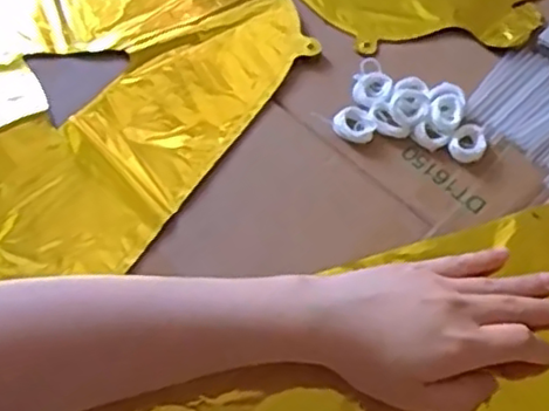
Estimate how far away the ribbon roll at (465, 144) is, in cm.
49.0
